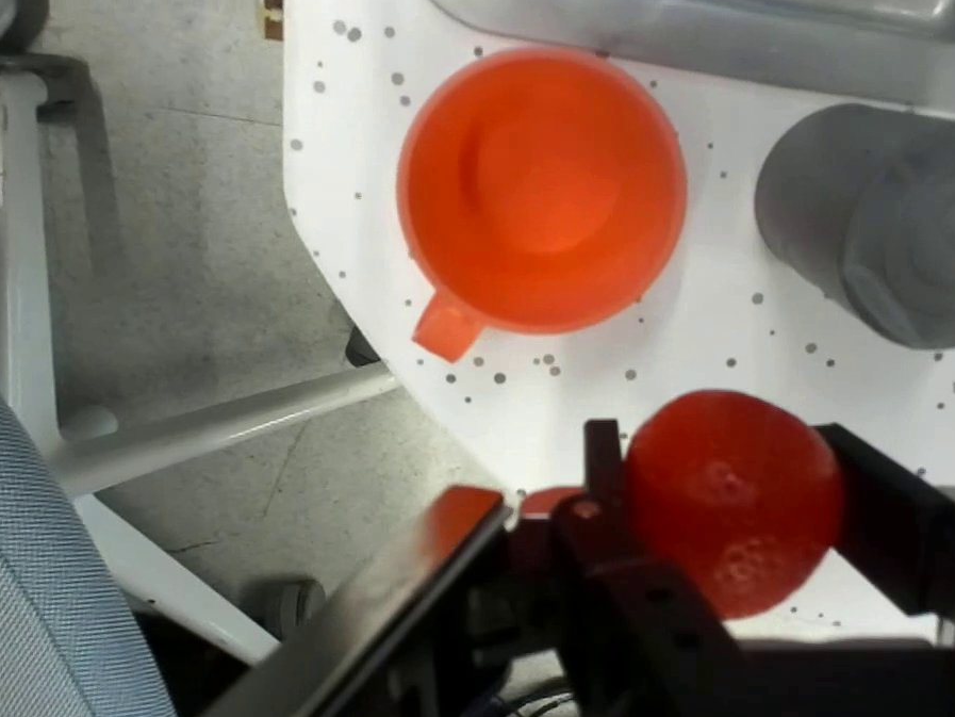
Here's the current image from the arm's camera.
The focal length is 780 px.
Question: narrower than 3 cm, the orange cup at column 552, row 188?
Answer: No.

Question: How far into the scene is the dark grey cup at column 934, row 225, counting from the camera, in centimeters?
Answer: About 14.3 cm.

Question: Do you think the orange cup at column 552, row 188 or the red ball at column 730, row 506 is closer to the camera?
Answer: The red ball.

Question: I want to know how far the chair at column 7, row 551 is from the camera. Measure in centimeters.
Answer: About 35.2 cm.

